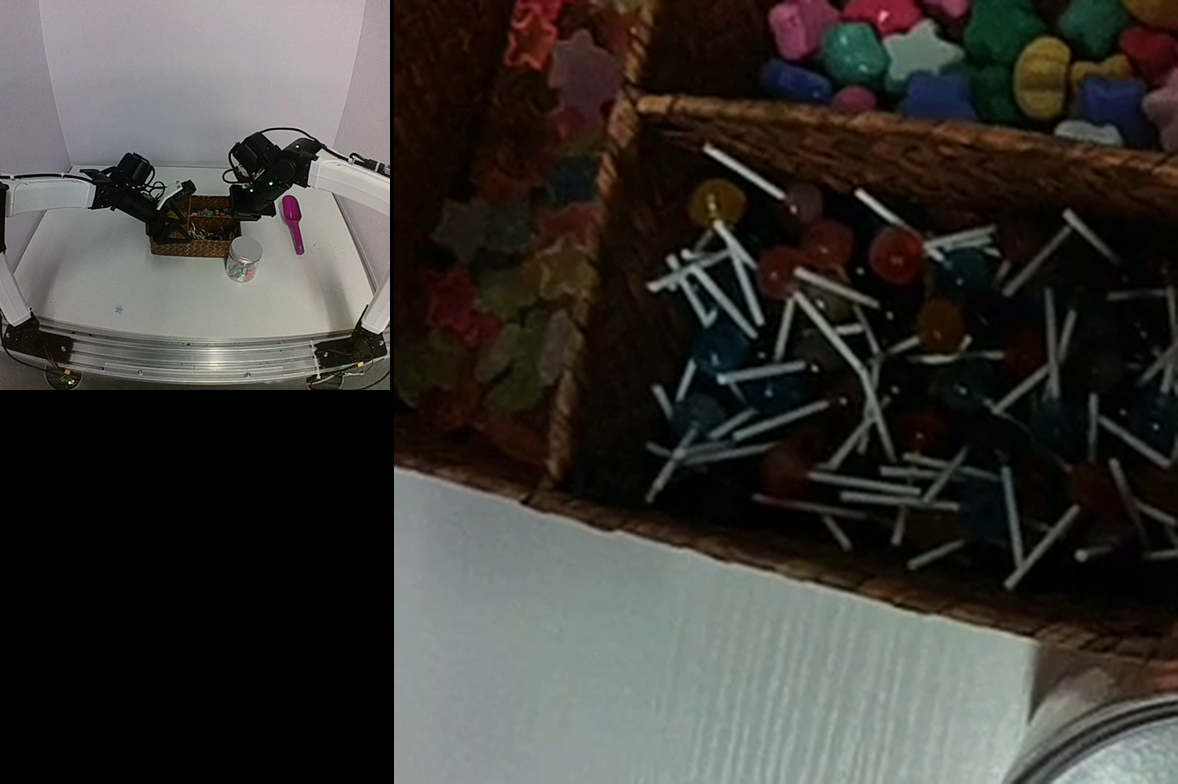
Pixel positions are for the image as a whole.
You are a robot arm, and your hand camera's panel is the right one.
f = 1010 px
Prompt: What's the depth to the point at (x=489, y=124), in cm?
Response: 33.2cm or so.

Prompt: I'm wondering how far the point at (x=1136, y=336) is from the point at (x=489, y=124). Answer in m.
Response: They're about 0.223m apart.

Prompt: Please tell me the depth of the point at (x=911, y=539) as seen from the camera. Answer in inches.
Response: It's about 9.9in away.

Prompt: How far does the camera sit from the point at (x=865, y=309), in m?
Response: The point at (x=865, y=309) sits about 0.268m away.

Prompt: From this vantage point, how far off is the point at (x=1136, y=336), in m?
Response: About 0.242m.

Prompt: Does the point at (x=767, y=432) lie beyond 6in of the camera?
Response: Yes.

